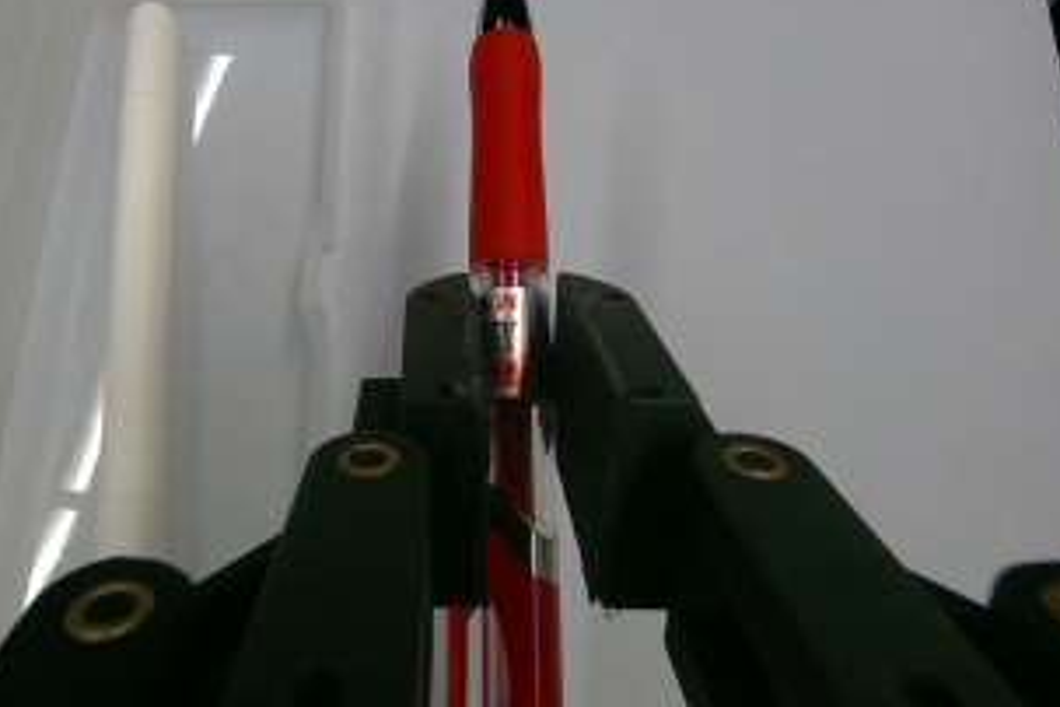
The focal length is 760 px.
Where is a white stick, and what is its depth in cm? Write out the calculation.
Position in the image: (134, 386)
Edge pixels: (114, 280), (170, 282)
Span in the image = sqrt((170 - 114)**2 + (282 - 280)**2) = 56 px
Real span ~ 1.1 cm
Distance = focal length * real span / span in the image = 760 * 1.1 / 56 = 14.9 cm
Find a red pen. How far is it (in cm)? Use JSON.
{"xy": [505, 197], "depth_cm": 9.5}
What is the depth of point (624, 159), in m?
0.18
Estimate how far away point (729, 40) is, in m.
0.20
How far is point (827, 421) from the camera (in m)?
0.16
